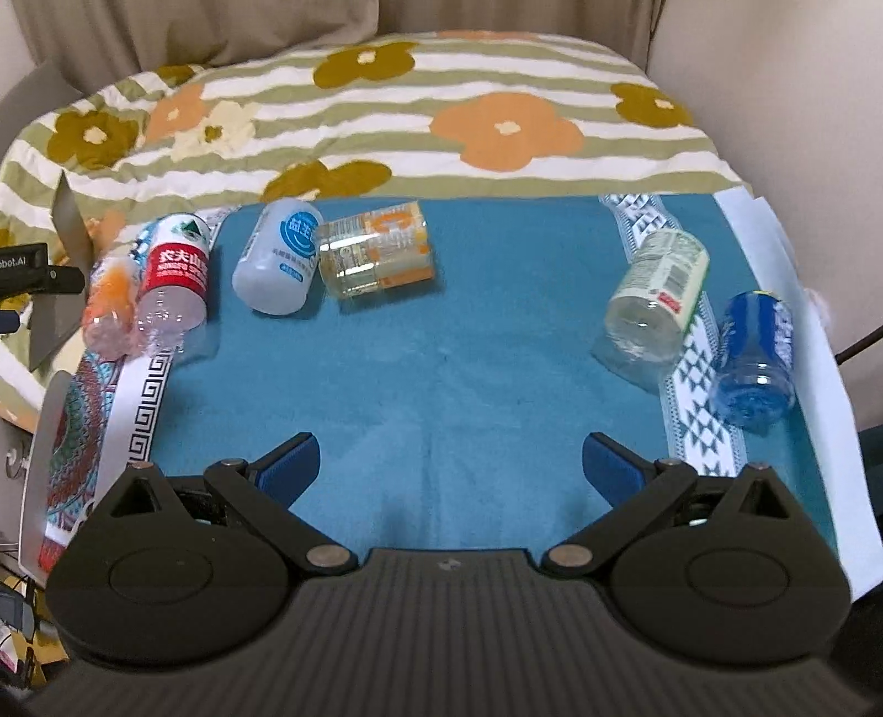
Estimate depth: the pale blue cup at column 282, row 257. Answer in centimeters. 26.1 cm
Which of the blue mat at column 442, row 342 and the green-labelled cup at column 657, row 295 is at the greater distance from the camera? The blue mat
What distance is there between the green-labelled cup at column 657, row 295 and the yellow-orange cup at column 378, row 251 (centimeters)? 18.1 cm
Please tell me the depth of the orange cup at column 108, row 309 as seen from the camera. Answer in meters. 0.250 m
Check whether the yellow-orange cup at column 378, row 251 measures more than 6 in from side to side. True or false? False
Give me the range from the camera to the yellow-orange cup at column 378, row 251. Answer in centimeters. 26.5 cm
